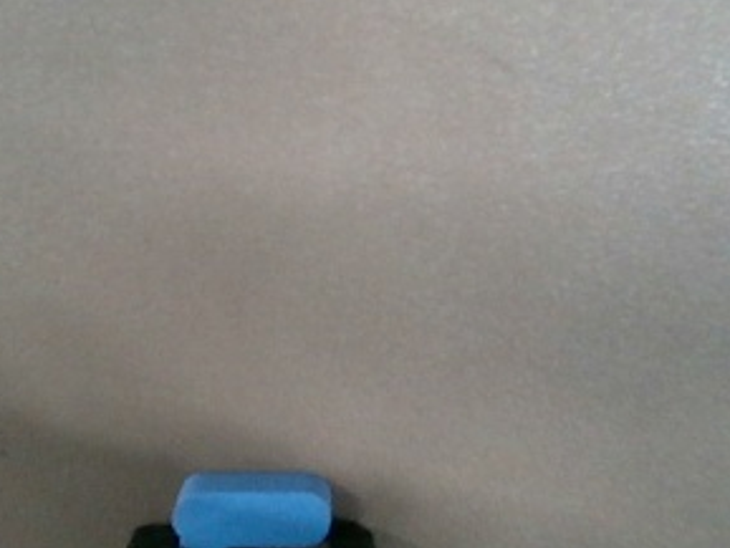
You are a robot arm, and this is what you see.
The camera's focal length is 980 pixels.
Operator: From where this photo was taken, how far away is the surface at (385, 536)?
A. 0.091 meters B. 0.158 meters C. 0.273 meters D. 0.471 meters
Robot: B. 0.158 meters
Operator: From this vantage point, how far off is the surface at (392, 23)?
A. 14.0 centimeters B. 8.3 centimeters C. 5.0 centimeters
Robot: A. 14.0 centimeters
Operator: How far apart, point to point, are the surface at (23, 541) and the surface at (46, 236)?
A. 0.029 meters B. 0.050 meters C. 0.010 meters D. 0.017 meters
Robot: B. 0.050 meters
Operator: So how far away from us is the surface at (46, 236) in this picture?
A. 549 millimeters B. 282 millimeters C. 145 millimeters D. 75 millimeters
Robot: C. 145 millimeters
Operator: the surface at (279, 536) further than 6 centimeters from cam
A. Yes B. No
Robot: A. Yes
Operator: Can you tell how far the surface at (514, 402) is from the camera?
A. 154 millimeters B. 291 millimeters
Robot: A. 154 millimeters
